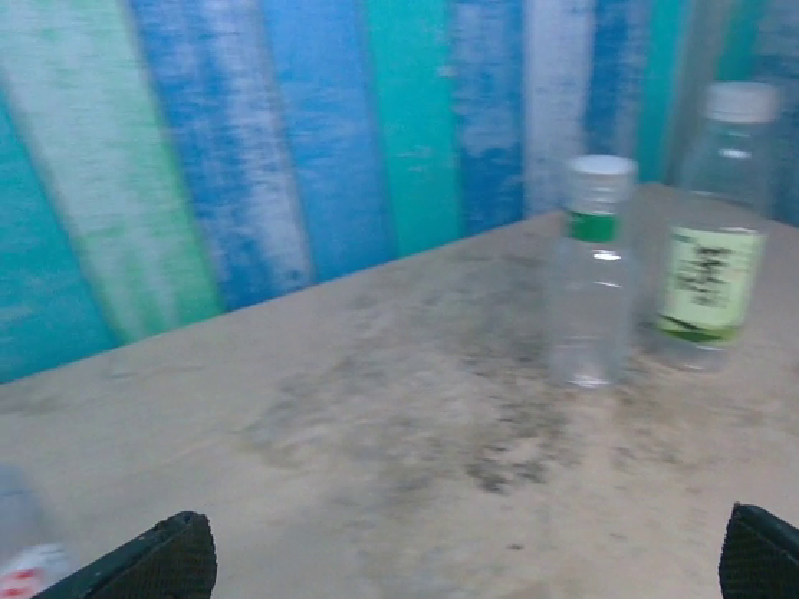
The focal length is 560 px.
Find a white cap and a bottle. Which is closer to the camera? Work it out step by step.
White cap: at (733, 101), depth ≈ 33.5 cm
Bottle: at (592, 272), depth ≈ 37.1 cm
Comparison: 33.5 < 37.1
Closer to the camera: white cap
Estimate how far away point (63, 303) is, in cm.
47.3
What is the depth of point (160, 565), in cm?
8.1
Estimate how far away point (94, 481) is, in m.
0.363
